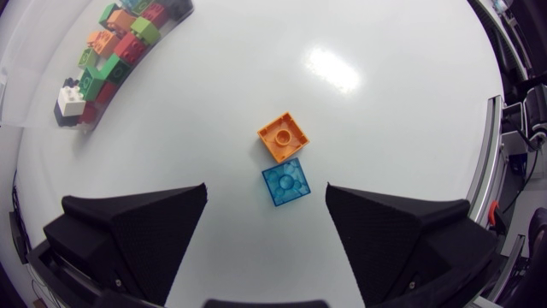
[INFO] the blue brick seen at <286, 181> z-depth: 6.1 inches.
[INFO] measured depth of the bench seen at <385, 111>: 7.1 inches.
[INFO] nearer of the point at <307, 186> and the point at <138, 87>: The point at <307, 186>.
